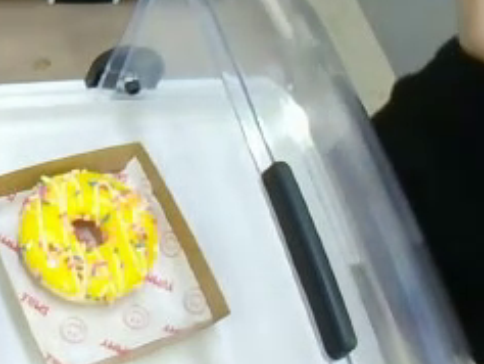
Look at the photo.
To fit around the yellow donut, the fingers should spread 93 mm.
